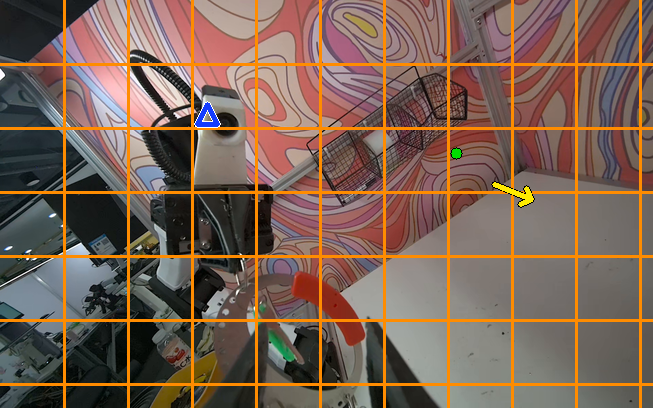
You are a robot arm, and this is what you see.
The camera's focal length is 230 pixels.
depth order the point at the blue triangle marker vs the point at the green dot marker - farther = The point at the green dot marker
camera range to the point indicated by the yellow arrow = 0.60 metres
